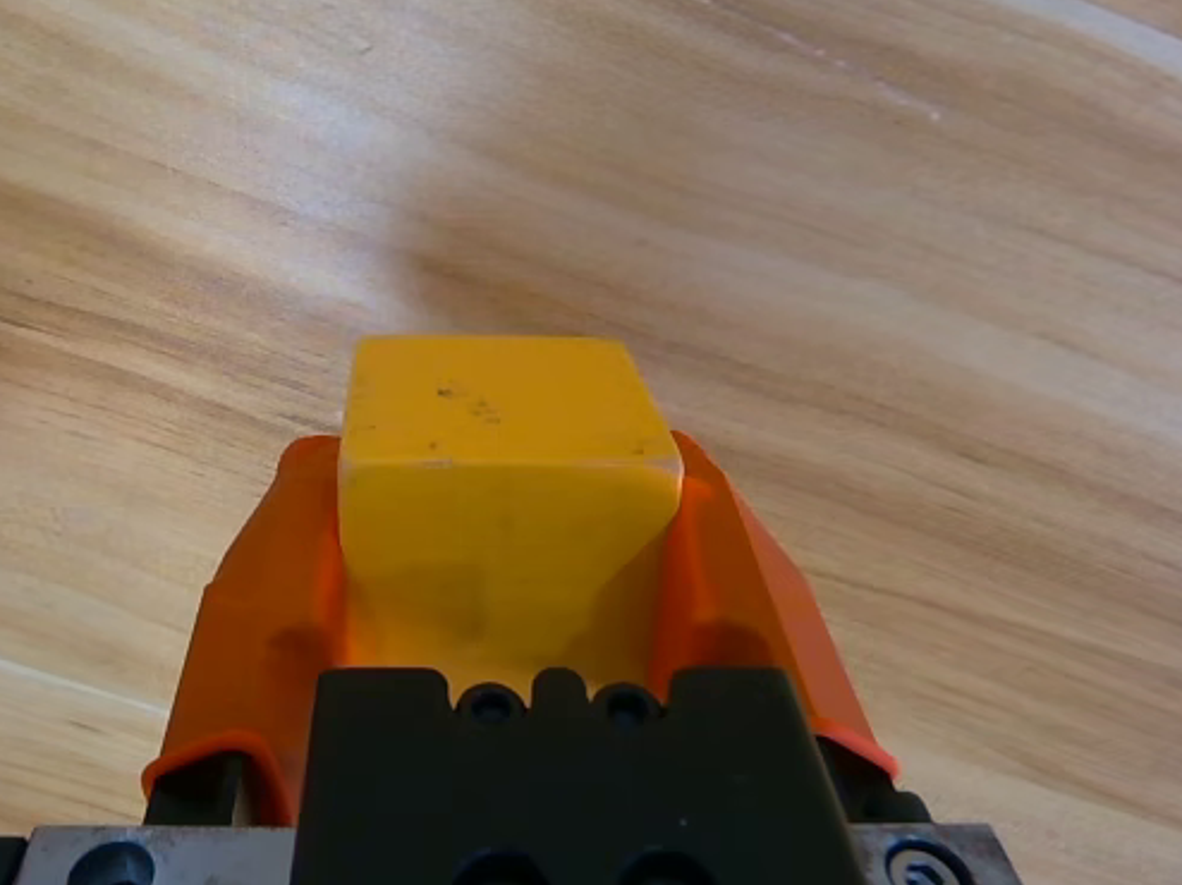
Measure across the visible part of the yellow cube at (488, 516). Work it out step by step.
Real size ≈ 4.2 cm
Endpoints: (338, 516), (673, 516)
Apparent size = 673 - 338 = 335 px
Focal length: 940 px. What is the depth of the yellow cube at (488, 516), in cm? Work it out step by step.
Depth = focal length * real size / apparent size = 940 * 4.2 / 335 = 11.8 cm
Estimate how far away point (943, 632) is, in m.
0.213
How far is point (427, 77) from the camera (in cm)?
16.6
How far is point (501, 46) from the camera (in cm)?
16.3
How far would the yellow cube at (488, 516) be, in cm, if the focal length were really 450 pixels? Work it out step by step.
Depth = focal length * real size / apparent size = 450 * 4.2 / 335 = 5.6 cm
